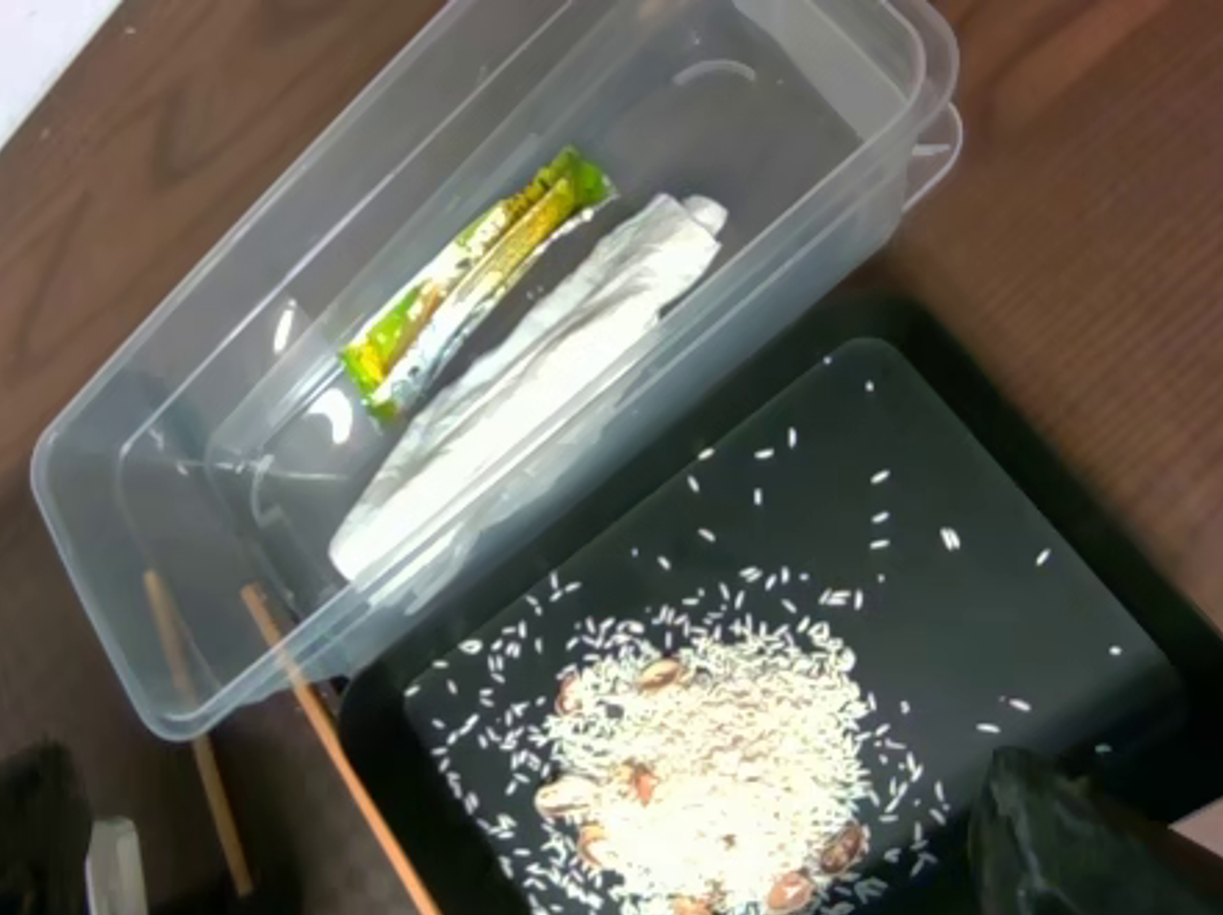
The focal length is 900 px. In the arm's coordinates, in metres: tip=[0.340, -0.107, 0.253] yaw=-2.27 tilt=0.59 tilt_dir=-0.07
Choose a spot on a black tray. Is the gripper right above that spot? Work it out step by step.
Black tray: pixel (1066, 633)
Spot straight below the gripper: (772, 615)
Gap right in the picture ~ 0.096 m
Gap up in the picture ~ -0.002 m
Picture right, in the arm's axes = (cos(yaw), sin(yaw)) = (cos(-2.27), sin(-2.27)) = (-0.644, -0.765)
Picture up, in the arm's axes = (-sin(yaw), cos(yaw)) = (0.765, -0.644)
Move = gap right * picture right + gap up * picture up = 0.096 * (-0.644, -0.765) + (-0.002) * (0.765, -0.644) = (-0.063, -0.072) m
Target = tip + move = (0.340, -0.107) + (-0.063, -0.072) = (0.277, -0.179) m
Distance to move = sqrt((-0.063)**2 + (-0.072)**2) = 0.096 m
Lined up (within 0.02 m)? 0.096 >= 0.02, so no
